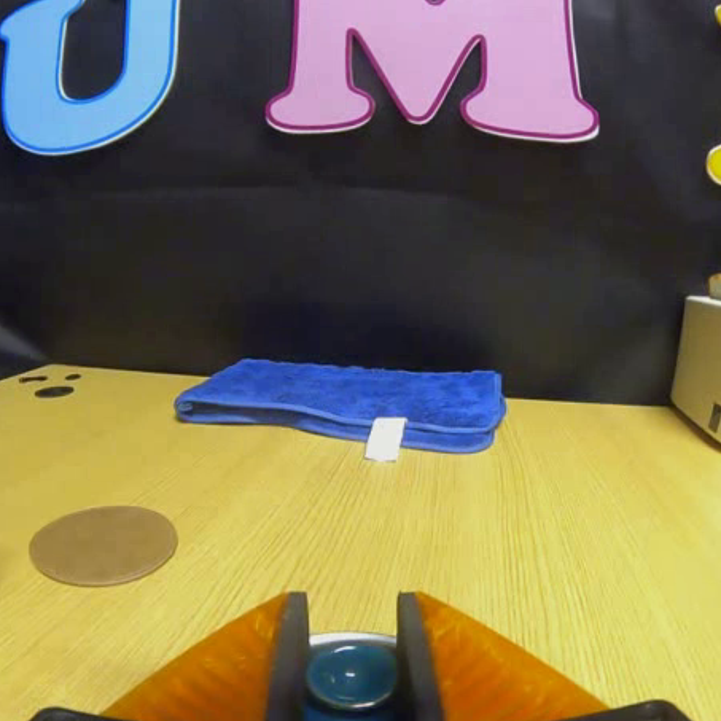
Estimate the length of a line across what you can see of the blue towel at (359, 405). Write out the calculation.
Actual size ≈ 38.2 cm
Endpoints: (179, 396), (503, 413)
Size in the image = sqrt((503 - 179)^2 + (413 - 396)^2) = 324 px
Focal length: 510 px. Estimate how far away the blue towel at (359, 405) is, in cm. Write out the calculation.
Distance from the camera = focal length * actual size / size in the image = 510 * 38.2 / 324 = 60.1 cm
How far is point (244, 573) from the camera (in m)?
0.283
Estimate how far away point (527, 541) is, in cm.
32.2
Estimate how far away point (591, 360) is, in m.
0.639
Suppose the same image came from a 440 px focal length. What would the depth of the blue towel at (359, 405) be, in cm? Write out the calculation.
Distance from the camera = focal length * actual size / size in the image = 440 * 38.2 / 324 = 51.9 cm
